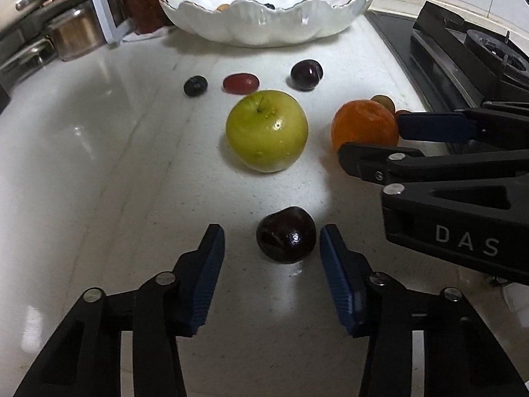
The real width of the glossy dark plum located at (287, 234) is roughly 0.028 m.
